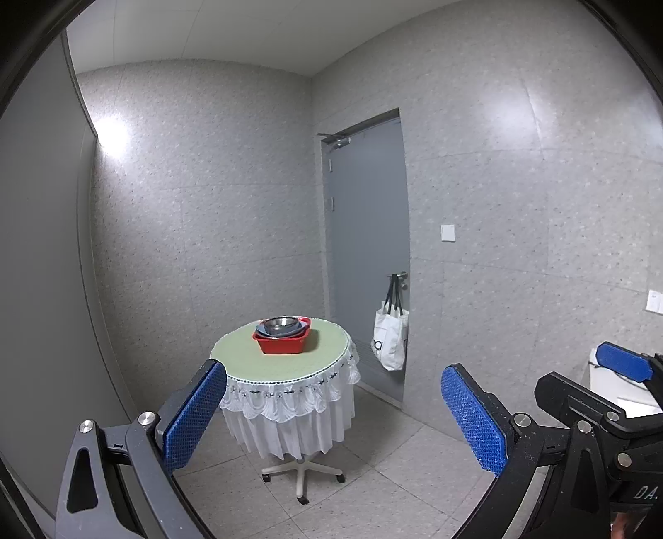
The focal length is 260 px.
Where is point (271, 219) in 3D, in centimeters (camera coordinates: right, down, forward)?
(-48.5, -52.6, 192.7)

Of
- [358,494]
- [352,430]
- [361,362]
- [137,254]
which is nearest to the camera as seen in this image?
[358,494]

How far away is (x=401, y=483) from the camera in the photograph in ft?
3.73

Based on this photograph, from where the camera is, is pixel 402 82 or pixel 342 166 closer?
pixel 402 82

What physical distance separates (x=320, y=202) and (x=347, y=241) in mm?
432

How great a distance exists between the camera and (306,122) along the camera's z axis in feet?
6.40

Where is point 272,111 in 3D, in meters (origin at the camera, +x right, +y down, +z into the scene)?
(-0.511, -1.459, 1.731)

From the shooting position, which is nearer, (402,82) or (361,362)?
(402,82)

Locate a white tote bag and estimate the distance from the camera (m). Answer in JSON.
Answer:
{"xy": [390, 340], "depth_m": 1.644}

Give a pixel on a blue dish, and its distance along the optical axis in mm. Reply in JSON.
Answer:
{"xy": [260, 328], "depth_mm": 1013}

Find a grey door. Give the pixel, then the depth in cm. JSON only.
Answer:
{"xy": [369, 249], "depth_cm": 189.4}

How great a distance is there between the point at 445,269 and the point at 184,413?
146.2 centimetres

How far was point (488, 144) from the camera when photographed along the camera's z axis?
965 millimetres

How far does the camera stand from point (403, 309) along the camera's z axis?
1.72 meters

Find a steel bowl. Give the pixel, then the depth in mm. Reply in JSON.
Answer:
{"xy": [282, 322], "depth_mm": 1064}

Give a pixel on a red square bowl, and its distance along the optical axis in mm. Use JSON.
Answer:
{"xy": [282, 343], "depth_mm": 951}

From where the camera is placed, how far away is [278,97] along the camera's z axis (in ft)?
5.67

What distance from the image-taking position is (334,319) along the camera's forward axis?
240.0cm

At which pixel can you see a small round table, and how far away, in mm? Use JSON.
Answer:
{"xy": [249, 357], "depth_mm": 962}

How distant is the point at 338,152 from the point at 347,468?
7.704 feet

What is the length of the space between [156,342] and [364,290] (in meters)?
1.64

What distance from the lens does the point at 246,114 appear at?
161.0 centimetres

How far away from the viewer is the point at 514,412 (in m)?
1.07
